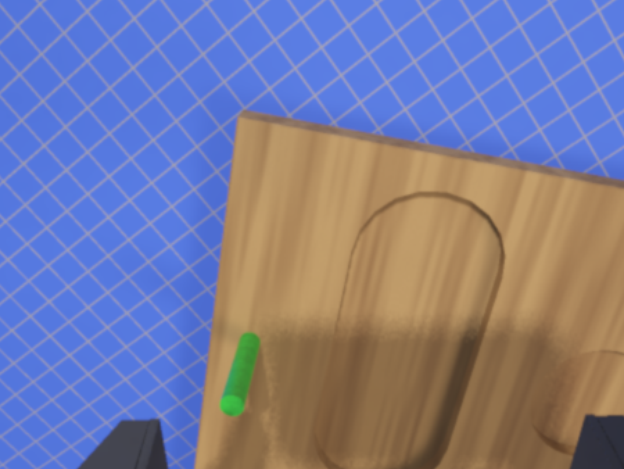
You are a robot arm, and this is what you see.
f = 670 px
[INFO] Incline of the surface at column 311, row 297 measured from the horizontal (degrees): 0 degrees
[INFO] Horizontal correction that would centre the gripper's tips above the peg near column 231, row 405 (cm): 3.9 centimetres
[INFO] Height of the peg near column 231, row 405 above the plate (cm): 3.3 centimetres
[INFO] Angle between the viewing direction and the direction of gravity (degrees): 19 degrees
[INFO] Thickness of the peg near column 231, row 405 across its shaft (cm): 0.6 centimetres
